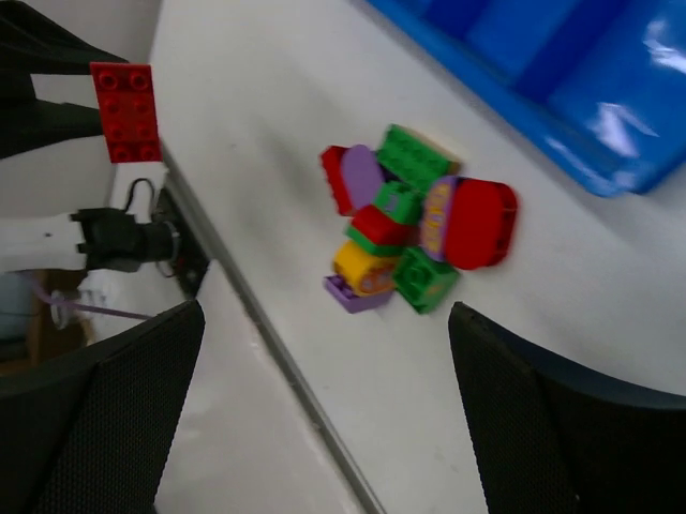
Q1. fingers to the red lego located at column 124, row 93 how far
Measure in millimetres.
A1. About 196 millimetres

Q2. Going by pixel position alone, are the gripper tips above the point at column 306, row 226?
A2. No

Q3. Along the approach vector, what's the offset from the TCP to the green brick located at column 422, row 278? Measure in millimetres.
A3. About 107 millimetres

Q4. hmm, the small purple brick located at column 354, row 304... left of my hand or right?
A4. Right

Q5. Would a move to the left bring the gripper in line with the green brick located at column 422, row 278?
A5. No

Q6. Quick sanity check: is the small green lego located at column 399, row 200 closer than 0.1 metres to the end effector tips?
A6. No

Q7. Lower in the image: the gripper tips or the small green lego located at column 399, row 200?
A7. The gripper tips

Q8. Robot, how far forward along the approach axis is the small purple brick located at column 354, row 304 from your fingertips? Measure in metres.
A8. About 0.111 metres

